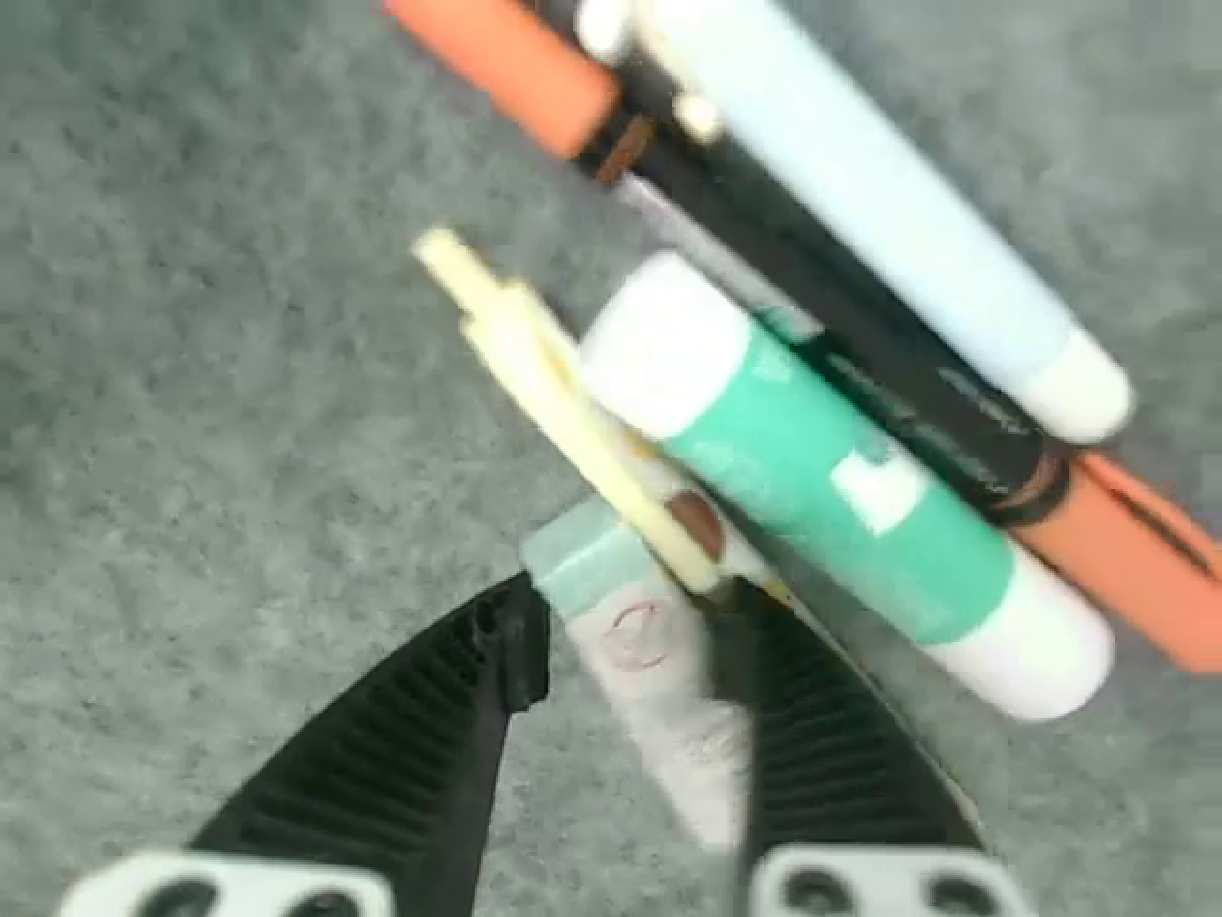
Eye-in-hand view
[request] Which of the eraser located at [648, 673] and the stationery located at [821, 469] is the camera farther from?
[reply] eraser
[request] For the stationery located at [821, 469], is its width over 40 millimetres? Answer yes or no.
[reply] no
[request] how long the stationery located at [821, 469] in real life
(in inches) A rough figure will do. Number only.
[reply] 3
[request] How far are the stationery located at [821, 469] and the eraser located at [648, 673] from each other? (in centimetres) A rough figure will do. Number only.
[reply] 4
